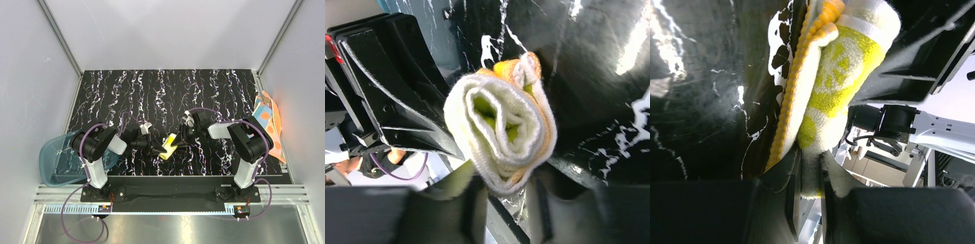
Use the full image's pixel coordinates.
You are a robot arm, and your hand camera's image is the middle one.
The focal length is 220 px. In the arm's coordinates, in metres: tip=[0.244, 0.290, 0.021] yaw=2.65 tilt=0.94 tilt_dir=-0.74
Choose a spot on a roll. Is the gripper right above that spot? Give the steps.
Roll: pixel (502, 133)
Where the gripper would land: (524, 137)
Offset right in the image ≈ 0.027 m (measured in the arm's xy plane; from this camera angle, the point appears left of the landing spot)
Offset up in the image ≈ 0.044 m
Image right, in the arm's axes = (cos(yaw), sin(yaw)) = (cos(2.65), sin(2.65)) = (-0.882, 0.472)
Image up, in the arm's axes = (-sin(yaw), cos(yaw)) = (-0.472, -0.882)
Move = offset right × image right + offset up × image up = 0.027 × (-0.882, 0.472) + 0.044 × (-0.472, -0.882) = (-0.045, -0.026) m
Target = tip + move = (0.244, 0.290) + (-0.045, -0.026) = (0.199, 0.264) m
Length of the move = √((-0.045)² + (-0.026)²) = 0.052 m
Lined up (within 0.02 m)? 0.052 ≥ 0.02, so no
